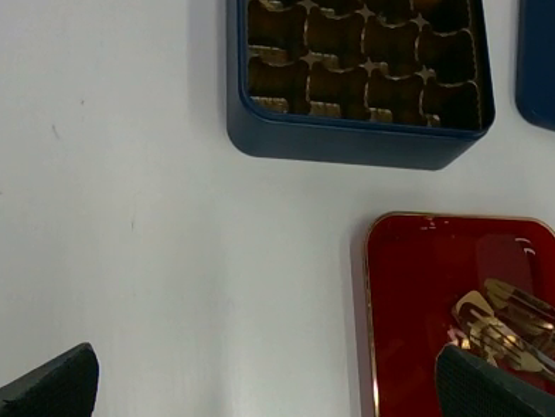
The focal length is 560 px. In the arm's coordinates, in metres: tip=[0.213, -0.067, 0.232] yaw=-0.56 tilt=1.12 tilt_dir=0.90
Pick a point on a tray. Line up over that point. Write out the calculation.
Tray: pixel (426, 260)
Where the gripper would land: (193, 398)
Error right in the image ≈ 0.169 m
Error up in the image ≈ 0.101 m
Image right, in the arm's axes = (cos(yaw), sin(yaw)) = (cos(-0.56), sin(-0.56)) = (0.847, -0.531)
Image up, in the arm's axes = (-sin(yaw), cos(yaw)) = (0.531, 0.847)
Move = error right × image right + error up × image up = 0.169 × (0.847, -0.531) + 0.101 × (0.531, 0.847) = (0.197, -0.004) m
Target = tip + move = (0.213, -0.067) + (0.197, -0.004) = (0.410, -0.071) m
Length of the move = √(0.197² + (-0.004)²) = 0.197 m
Lined up already (within 0.02 m)? 0.197 ≥ 0.02, so no
